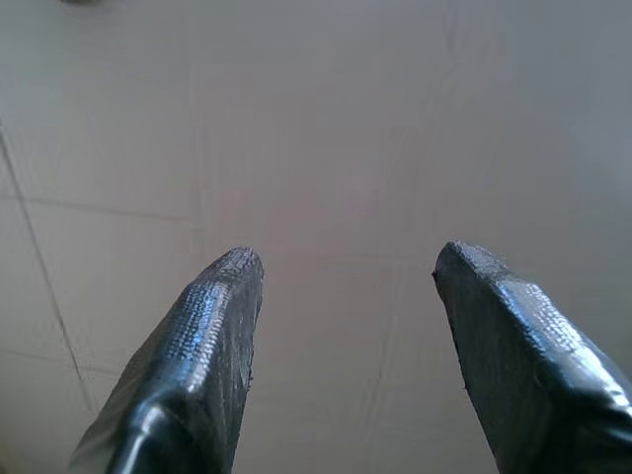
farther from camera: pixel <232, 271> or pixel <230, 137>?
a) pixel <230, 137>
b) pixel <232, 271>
a
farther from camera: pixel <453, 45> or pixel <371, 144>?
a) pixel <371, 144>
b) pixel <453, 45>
a
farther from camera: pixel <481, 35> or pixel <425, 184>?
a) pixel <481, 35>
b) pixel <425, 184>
b
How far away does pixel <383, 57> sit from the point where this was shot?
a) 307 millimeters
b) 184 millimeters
a
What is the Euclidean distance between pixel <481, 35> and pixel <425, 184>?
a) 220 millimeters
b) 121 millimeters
b
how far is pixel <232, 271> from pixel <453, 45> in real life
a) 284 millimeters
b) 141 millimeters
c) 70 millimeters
a
